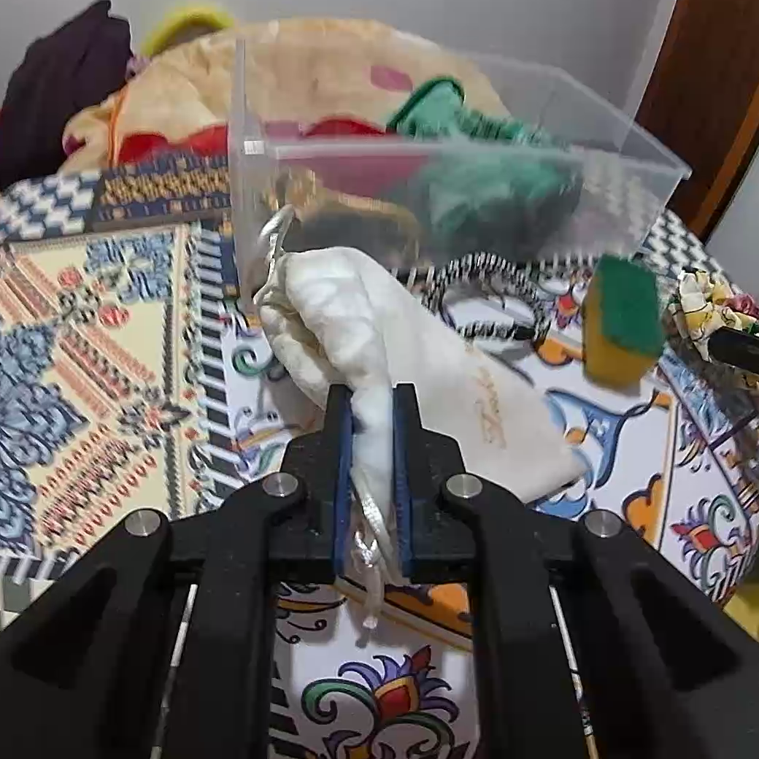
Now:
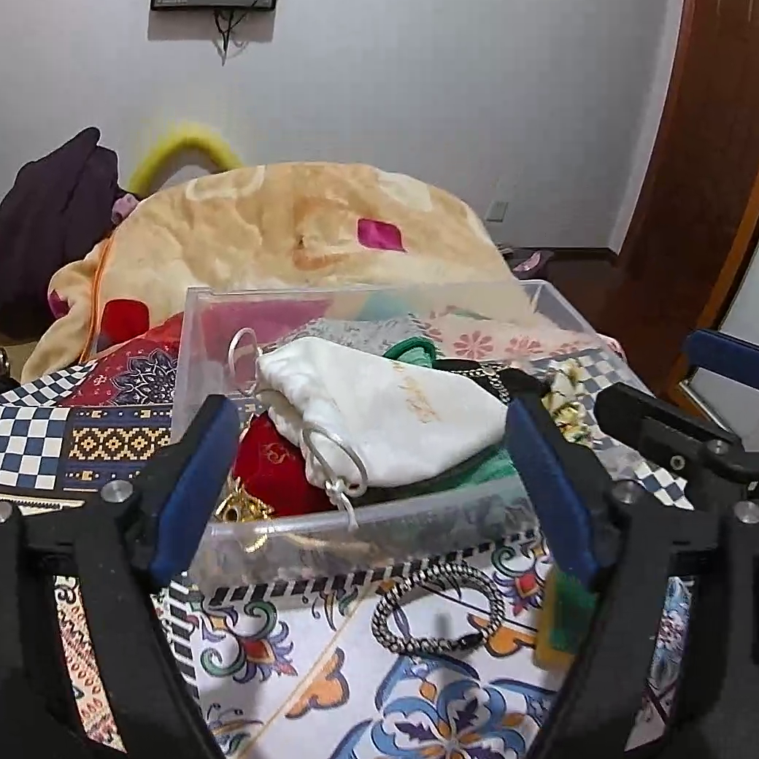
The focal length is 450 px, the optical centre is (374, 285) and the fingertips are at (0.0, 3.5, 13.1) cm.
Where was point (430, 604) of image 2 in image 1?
[475, 306]
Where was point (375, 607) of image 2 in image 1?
[419, 302]
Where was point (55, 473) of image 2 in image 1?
[84, 219]
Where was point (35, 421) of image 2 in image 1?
[64, 184]
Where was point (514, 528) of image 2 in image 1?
[547, 255]
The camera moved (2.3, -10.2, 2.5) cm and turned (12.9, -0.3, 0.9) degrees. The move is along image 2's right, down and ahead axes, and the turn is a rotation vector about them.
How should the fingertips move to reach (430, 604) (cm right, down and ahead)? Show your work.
In image 1: (475, 306)
Lens distortion: too large to triangulate
Estimated depth: about 18.3 cm
Right of the camera: about 2.8 cm
Down from the camera: about 16.0 cm
From the fingertips = (right, down, depth) - fingertips = (2.8, 16.0, 18.3) - (0.0, 3.5, 13.1) = (2.8, 12.5, 5.2) cm
Between the fingers? no
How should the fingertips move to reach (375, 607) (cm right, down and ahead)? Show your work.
In image 1: (419, 302)
Lens distortion: too large to triangulate
Estimated depth: about 17.9 cm
Right of the camera: about 0.0 cm
Down from the camera: about 15.7 cm
From the fingertips = (right, down, depth) - fingertips = (0.0, 15.7, 17.9) - (0.0, 3.5, 13.1) = (0.0, 12.2, 4.8) cm
Between the fingers? no
